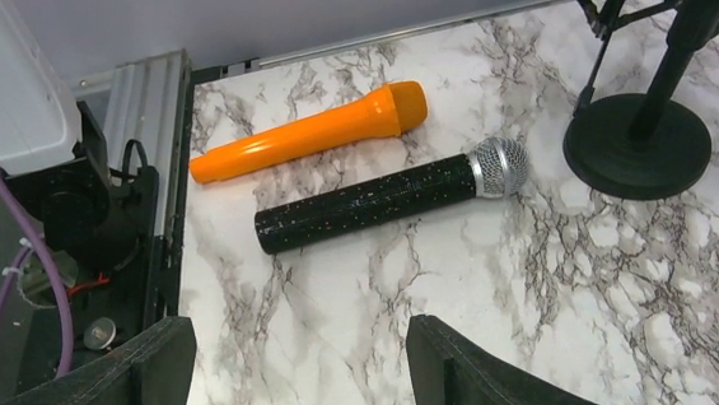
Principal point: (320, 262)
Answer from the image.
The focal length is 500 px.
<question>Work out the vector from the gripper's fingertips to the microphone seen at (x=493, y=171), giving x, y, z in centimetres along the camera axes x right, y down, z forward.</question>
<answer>[14.4, -9.2, 24.8]</answer>
